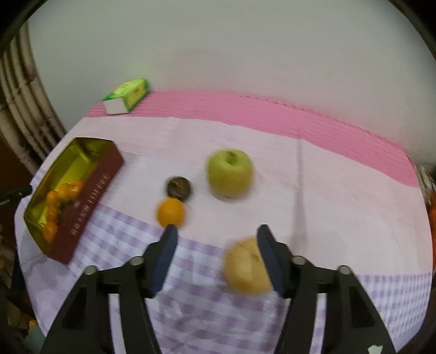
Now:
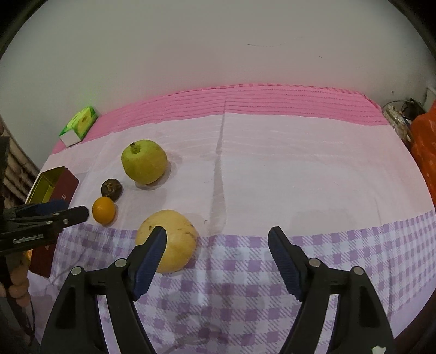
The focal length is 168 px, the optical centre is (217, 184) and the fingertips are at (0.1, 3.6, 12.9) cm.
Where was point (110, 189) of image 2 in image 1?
[181, 190]
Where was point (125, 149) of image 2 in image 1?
[216, 154]
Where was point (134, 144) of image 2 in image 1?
[232, 153]
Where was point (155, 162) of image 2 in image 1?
[246, 179]
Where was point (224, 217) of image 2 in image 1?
[305, 250]
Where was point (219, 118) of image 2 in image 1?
[293, 142]
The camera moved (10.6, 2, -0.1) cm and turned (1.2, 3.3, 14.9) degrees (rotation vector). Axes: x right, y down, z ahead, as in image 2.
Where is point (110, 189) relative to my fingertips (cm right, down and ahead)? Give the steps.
In image 1: (181, 190)
Lens distortion: too large to triangulate
Depth by eye ≈ 22.3 cm
Right of the camera ≈ -16.5 cm
Down from the camera ≈ 0.7 cm
From the fingertips = (right, down, depth) − fingertips = (-16.5, 0.7, 22.3) − (0.1, 3.6, 12.9) = (-16.6, -2.9, 9.4) cm
Is that point where the fingertips would close? no
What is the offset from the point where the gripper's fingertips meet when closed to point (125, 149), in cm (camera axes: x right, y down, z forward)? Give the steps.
In image 1: (216, 154)
Lens distortion: too large to triangulate
Depth by eye ≈ 20.6 cm
Right of the camera ≈ -12.8 cm
Down from the camera ≈ -4.9 cm
From the fingertips = (right, down, depth) − fingertips = (-12.8, -4.9, 20.6) − (0.1, 3.6, 12.9) = (-12.9, -8.5, 7.7) cm
Is that point where the fingertips would close? no
